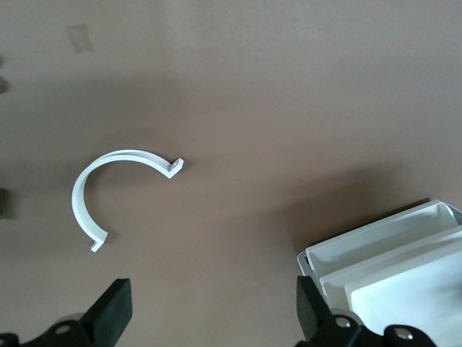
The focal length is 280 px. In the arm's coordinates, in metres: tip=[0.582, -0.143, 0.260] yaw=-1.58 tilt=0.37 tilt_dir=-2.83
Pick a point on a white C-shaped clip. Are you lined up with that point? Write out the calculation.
White C-shaped clip: pixel (79, 191)
Going straight down, the gripper lands at: (203, 143)
Error right in the image ≈ -0.181 m
Error up in the image ≈ -0.056 m
Image right, in the arm's axes = (cos(yaw), sin(yaw)) = (cos(-1.58), sin(-1.58)) = (-0.009, -1.000)
Image up, in the arm's axes = (-sin(yaw), cos(yaw)) = (1.000, -0.009)
Move = error right × image right + error up × image up = -0.181 × (-0.009, -1.000) + (-0.056) × (1.000, -0.009) = (-0.054, 0.182) m
New position = tip + move = (0.582, -0.143) + (-0.054, 0.182) = (0.528, 0.039) m
Length of the move = √((-0.054)² + 0.182²) = 0.190 m
Lined up (within 0.02 m)? 0.190 ≥ 0.02, so no
